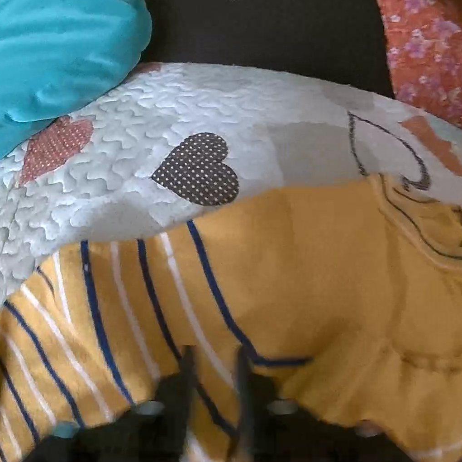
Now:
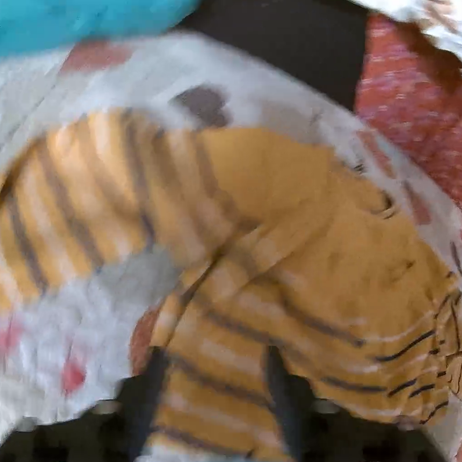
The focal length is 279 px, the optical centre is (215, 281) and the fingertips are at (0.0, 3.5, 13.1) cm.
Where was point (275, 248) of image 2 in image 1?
[334, 397]
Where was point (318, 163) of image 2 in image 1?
[373, 213]
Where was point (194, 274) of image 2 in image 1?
out of view
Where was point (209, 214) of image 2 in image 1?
[227, 371]
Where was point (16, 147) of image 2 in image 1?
out of view
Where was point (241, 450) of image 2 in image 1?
out of view
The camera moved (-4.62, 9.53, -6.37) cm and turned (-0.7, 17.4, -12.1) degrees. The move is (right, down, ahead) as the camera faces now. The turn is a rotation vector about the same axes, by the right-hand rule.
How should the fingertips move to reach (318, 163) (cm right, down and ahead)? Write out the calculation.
Same point in image 1: (373, 213)
Lens distortion: too large to triangulate
Estimated depth ≈ 26.7 cm
Right of the camera ≈ 11.0 cm
Down from the camera ≈ -12.8 cm
From the fingertips = (right, down, depth) - fingertips = (11.0, -12.8, 26.7) - (0.0, 3.5, 13.1) = (11.0, -16.3, 13.6) cm
Between the fingers? no
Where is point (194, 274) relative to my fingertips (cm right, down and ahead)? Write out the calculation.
Same point in image 1: out of view, so can't triangulate
Estimated depth ≈ 19.4 cm
Right of the camera = (x - centre x) * depth / focal length = (194 - 215) * 19.4 / 279 = -1.5 cm
Down from the camera = (y - centre y) * depth / focal length = (274 - 281) * 19.4 / 279 = -0.5 cm
From the fingertips = (right, down, depth) - fingertips = (-1.5, -0.5, 19.4) - (0.0, 3.5, 13.1) = (-1.5, -4.0, 6.3) cm
Between the fingers? no
